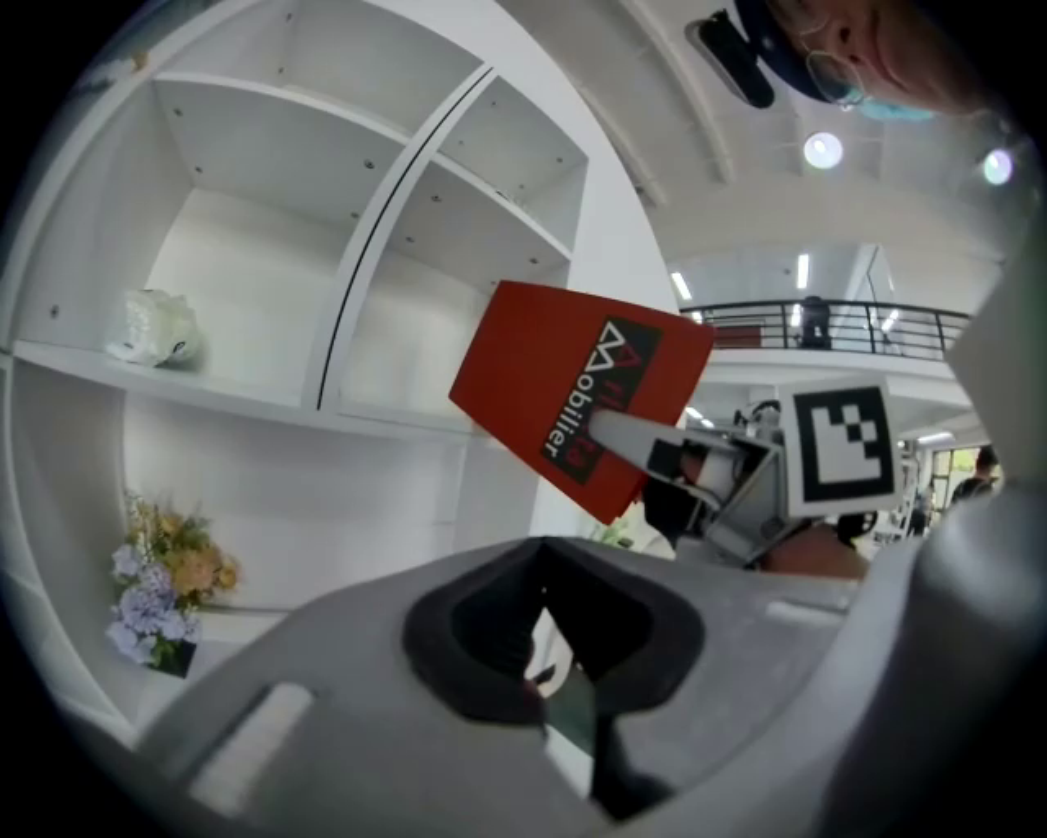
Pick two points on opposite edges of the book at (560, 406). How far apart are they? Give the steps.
True size: about 15.7 cm
Opposite edges: (531, 467), (614, 300)
Apparent size = sqrt((614 - 531)^2 + (467 - 300)^2) = 186 px
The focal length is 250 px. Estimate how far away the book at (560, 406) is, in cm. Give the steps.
Distance = focal length * true size / apparent size = 250 * 15.7 / 186 = 21.1 cm
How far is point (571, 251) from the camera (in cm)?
36.2
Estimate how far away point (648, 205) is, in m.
2.586
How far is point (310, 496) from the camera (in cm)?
33.6
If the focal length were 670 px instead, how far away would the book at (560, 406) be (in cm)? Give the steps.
Distance = focal length * true size / apparent size = 670 * 15.7 / 186 = 56.6 cm
